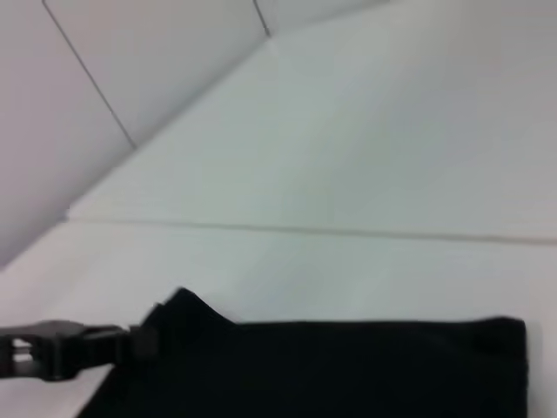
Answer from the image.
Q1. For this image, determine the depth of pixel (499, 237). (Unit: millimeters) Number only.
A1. 359

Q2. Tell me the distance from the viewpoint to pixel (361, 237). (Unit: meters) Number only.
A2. 0.42

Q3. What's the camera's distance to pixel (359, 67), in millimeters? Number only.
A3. 735

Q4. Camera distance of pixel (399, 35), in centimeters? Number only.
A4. 77

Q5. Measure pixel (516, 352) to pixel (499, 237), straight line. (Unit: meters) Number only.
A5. 0.10

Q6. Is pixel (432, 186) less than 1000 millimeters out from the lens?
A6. yes

